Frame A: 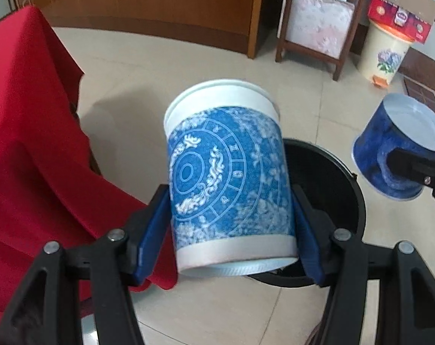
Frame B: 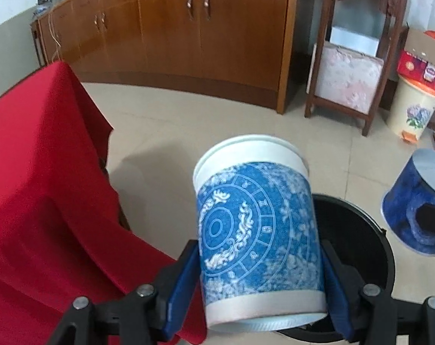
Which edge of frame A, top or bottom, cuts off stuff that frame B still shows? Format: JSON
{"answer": "top"}
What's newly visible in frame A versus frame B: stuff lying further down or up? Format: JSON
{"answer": "down"}
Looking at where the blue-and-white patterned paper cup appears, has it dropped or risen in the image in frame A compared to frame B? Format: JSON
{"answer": "risen"}
